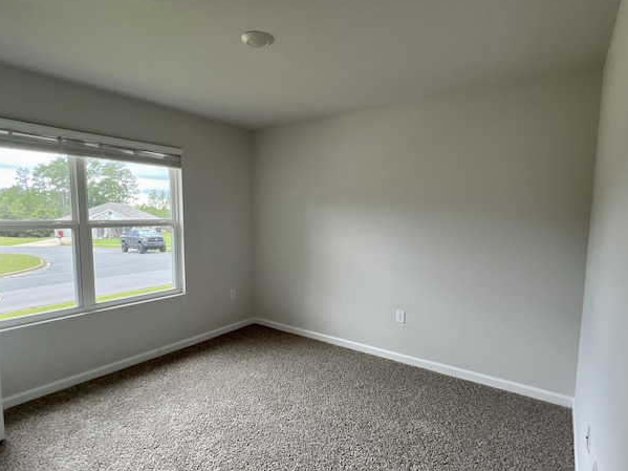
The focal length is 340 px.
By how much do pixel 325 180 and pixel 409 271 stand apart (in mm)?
1276

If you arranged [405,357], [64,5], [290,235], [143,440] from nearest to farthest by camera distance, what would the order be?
[64,5] → [143,440] → [405,357] → [290,235]

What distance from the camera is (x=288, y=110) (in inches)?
131

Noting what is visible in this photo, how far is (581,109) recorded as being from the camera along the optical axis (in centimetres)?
235

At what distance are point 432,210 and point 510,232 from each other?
0.62 m

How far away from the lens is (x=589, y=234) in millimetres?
2314

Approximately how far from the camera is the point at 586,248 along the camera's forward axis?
238cm

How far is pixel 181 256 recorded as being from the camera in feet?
11.4

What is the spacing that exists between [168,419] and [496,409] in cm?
229

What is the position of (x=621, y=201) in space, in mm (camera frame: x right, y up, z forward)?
(1153, 126, 1298)

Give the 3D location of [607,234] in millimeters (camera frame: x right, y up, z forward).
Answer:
(1337, 5, 1572)

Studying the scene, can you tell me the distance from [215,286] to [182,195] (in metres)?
1.09

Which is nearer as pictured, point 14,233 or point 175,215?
point 14,233

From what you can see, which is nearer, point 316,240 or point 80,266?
point 80,266

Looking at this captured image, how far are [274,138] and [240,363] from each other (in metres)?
2.48

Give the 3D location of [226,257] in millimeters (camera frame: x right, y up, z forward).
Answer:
(-1021, -258, 3931)

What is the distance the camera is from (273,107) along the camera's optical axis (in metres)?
3.22

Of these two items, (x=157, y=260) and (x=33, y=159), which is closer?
(x=33, y=159)

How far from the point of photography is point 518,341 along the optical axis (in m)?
2.66

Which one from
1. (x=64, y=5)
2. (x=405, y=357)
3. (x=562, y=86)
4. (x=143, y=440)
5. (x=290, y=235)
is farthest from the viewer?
(x=290, y=235)

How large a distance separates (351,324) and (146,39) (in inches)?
116

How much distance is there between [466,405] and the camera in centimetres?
248

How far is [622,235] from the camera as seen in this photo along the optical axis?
1.24 m
